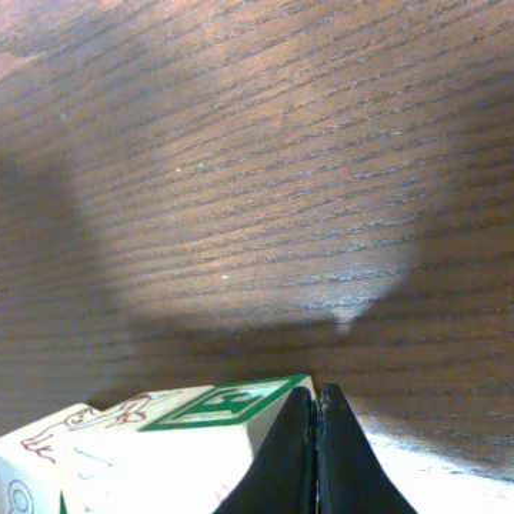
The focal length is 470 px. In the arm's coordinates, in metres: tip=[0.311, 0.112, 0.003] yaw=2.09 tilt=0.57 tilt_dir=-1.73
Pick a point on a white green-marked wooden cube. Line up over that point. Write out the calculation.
White green-marked wooden cube: at (212, 409)
Going straight down, the gripper lands at: (334, 401)
Gap right in the picture ~ -0.021 m
Gap up in the picture ~ 0.002 m
Picture right, in the arm's axes = (cos(yaw), sin(yaw)) = (cos(2.09), sin(2.09)) = (-0.496, 0.868)
Picture up, in the arm's axes = (-sin(yaw), cos(yaw)) = (-0.868, -0.496)
Move = gap right * picture right + gap up * picture up = -0.021 * (-0.496, 0.868) + 0.002 * (-0.868, -0.496) = (0.009, -0.019) m
Target = tip + move = (0.311, 0.112) + (0.009, -0.019) = (0.320, 0.093) m
Length of the move = sqrt(0.009**2 + (-0.019)**2) = 0.021 m
Lined up before the move (within 0.02 m)? 0.021 >= 0.02, so no
